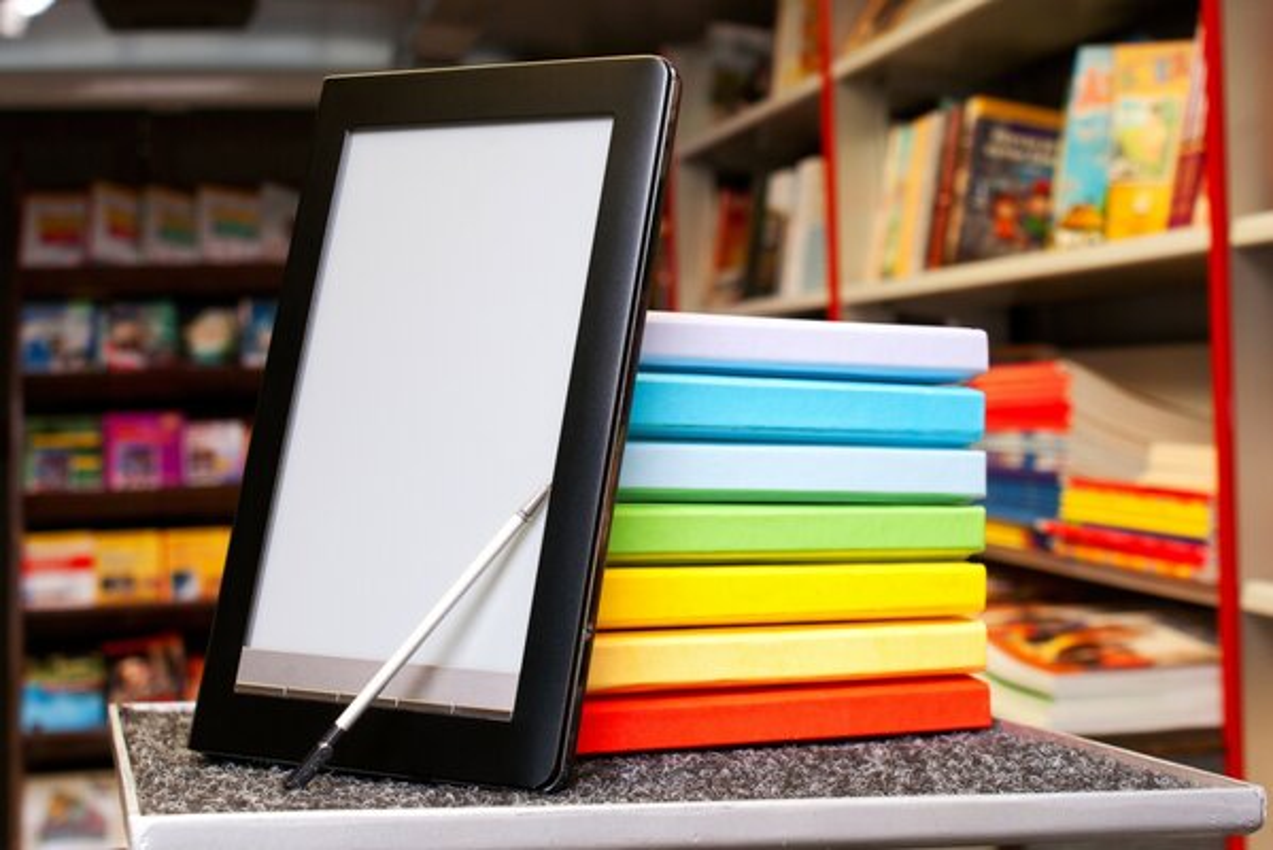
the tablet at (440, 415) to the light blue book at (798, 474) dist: 13 centimetres
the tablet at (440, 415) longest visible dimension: 24 centimetres
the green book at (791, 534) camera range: 84 centimetres
